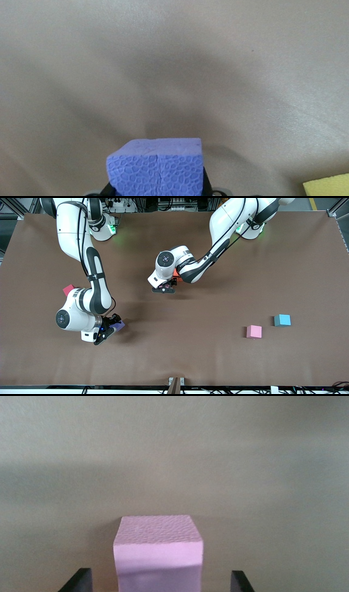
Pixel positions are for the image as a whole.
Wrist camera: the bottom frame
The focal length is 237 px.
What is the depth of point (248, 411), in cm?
20.3
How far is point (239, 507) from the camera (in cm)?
22.1
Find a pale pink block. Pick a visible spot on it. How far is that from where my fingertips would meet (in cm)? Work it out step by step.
Where the fingertips would meet: at (161, 582), depth ≈ 16.4 cm
Pale pink block: at (157, 566), depth ≈ 15.8 cm
Ahead = object depth - fingertip depth = 15.8 - 16.4 = -0.6 cm
Right of the fingertips ≈ -0.2 cm
Down from the fingertips ≈ -1.3 cm
Straight-line distance = sqrt(ahead^2 + right^2 + down^2) = sqrt((-0.6)^2 + (-0.2)^2 + (-1.3)^2) = 1.4 cm
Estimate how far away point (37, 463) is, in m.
0.193
